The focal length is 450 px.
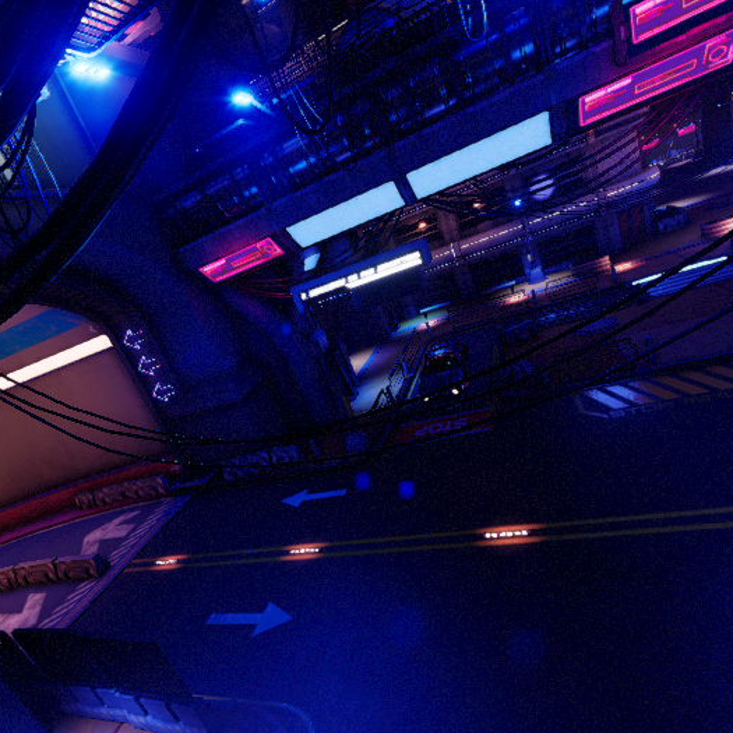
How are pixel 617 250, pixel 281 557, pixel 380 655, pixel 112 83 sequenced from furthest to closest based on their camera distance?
pixel 617 250
pixel 112 83
pixel 281 557
pixel 380 655

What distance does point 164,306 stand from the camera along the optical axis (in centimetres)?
1957

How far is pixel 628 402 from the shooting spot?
51.4ft

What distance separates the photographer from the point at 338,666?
955cm

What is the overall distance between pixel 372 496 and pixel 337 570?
3447 millimetres

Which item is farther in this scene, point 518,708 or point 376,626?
point 376,626

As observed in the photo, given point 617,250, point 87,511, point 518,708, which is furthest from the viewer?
point 617,250

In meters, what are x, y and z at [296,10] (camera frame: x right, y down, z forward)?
(-1.02, -5.02, 6.66)

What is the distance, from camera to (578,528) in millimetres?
11141

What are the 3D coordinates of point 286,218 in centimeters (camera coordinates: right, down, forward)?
(-312, -563, 1744)

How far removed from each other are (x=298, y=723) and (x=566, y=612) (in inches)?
235

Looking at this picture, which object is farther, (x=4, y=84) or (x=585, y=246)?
(x=585, y=246)

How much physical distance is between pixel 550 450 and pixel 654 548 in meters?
4.85

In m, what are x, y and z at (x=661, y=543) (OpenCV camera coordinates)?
(6.42, 3.92, 9.98)

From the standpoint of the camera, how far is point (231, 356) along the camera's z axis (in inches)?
824

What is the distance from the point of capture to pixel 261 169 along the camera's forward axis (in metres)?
17.1

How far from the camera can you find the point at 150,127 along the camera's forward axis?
338 cm

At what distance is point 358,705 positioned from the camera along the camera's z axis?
8577 millimetres

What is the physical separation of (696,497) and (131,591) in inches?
686

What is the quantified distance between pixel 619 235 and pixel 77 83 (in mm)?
33185

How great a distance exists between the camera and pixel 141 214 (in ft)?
58.9

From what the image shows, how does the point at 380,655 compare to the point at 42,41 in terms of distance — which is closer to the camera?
the point at 42,41

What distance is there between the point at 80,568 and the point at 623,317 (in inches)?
1047
